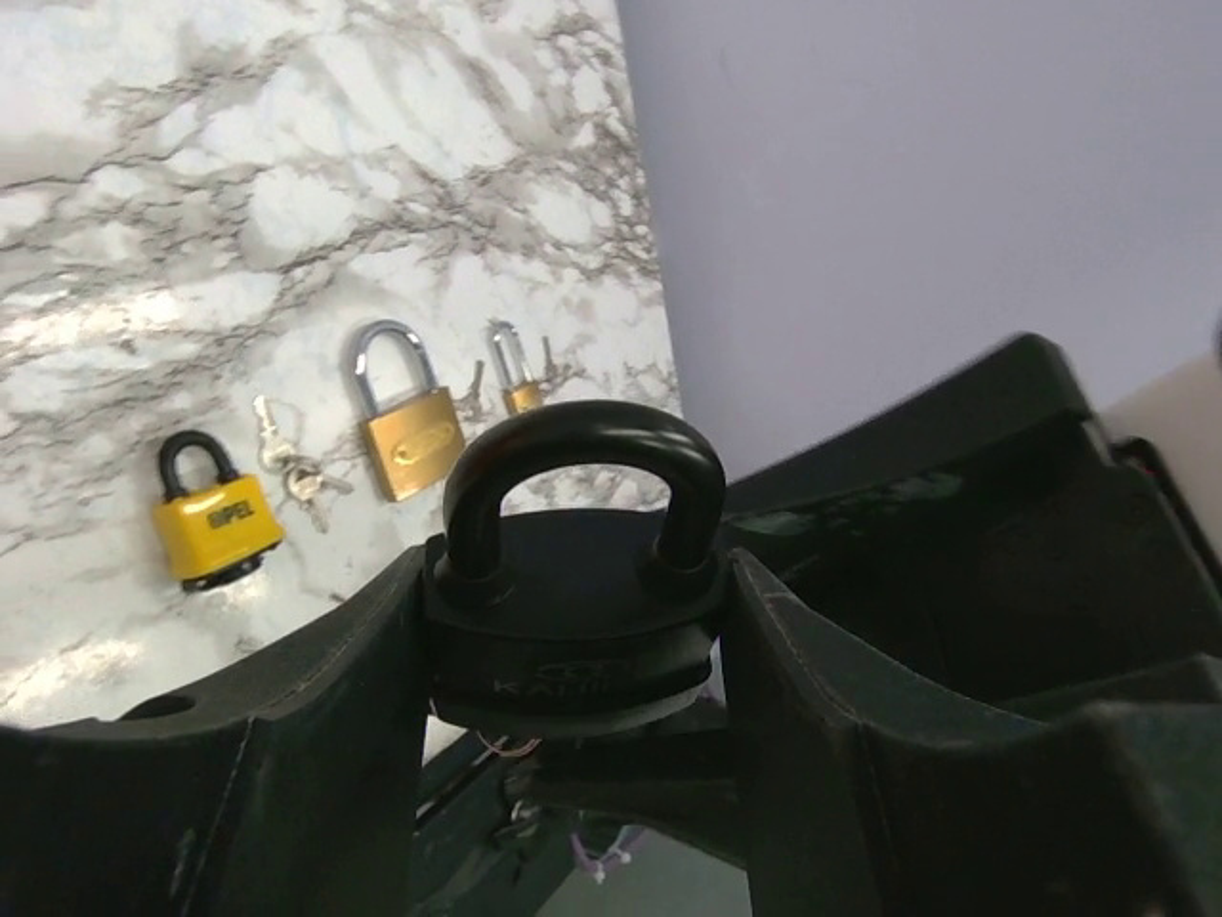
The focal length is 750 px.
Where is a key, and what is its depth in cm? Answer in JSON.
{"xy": [277, 449], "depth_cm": 38.7}
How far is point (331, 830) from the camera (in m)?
0.085
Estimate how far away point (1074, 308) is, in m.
0.591
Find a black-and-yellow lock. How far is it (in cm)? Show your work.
Location: (218, 530)
Edges: (168, 437), (240, 576)
Size in the image = √((240 − 168)² + (576 − 437)²) = 157 px
Physical size ≈ 7.0 cm
Distance = focal length × physical size ÷ size in the image = 750 × 7.0 ÷ 157 = 33.4 cm
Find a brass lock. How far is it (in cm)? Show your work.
Location: (413, 440)
Edges: (376, 324), (429, 483)
Size in the image = √((429 − 376)² + (483 − 324)²) = 168 px
Physical size ≈ 9.9 cm
Distance = focal length × physical size ÷ size in the image = 750 × 9.9 ÷ 168 = 44.2 cm
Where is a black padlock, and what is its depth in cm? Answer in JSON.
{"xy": [575, 619], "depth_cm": 11.4}
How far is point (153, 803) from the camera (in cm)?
5.4
